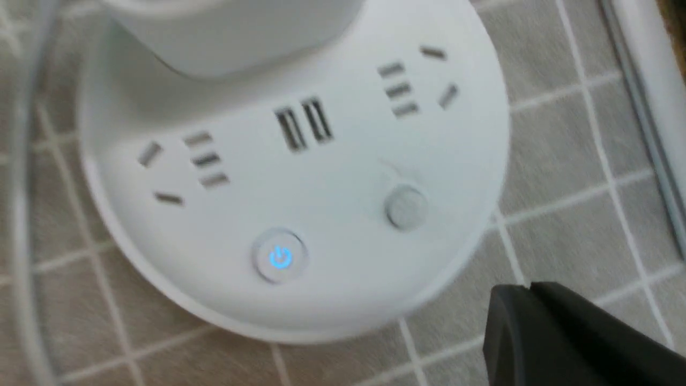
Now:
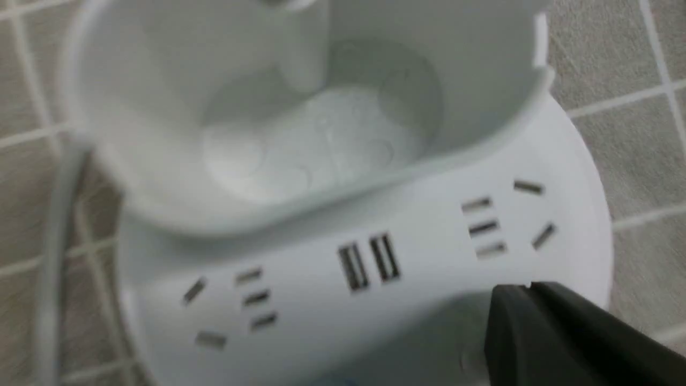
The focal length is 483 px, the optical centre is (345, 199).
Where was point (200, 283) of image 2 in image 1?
[156, 147]
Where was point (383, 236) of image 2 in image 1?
[313, 101]
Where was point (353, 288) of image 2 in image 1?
[293, 148]
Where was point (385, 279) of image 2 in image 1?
[319, 139]
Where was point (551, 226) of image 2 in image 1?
[453, 87]
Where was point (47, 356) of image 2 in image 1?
[18, 243]
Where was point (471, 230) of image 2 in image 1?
[388, 93]
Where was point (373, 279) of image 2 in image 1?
[309, 139]
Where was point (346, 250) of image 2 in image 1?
[282, 114]
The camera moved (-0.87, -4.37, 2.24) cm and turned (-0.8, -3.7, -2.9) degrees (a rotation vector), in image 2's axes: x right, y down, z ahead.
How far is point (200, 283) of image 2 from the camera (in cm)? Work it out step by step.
In image 1: (156, 147)
Lens distortion: small
With the camera's turn undone = (156, 147) rotated by (0.8, 3.7, 2.9) degrees = (194, 133)
Shift in y = 133 - 283 = -150 px
Pixels from centre = 133 - 199 = -66 px
Depth = (focal length · move down - pixels from centre · move ahead) / shift = (483 · (-4.37) - (-66) · 2.24) / (-150) = (-2110.71 - (-147.84)) / (-150) = -1962.87 / (-150) = 13.1 cm
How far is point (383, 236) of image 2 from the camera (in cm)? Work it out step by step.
In image 1: (313, 101)
Lens distortion: small
With the camera's turn undone = (313, 101) rotated by (0.8, 3.7, 2.9) degrees = (349, 93)
Shift in y = 93 - 236 = -143 px
Pixels from centre = 93 - 199 = -106 px
Depth = (focal length · move down - pixels from centre · move ahead) / shift = (483 · (-4.37) - (-106) · 2.24) / (-143) = (-2110.71 - (-237.44)) / (-143) = -1873.27 / (-143) = 13.1 cm
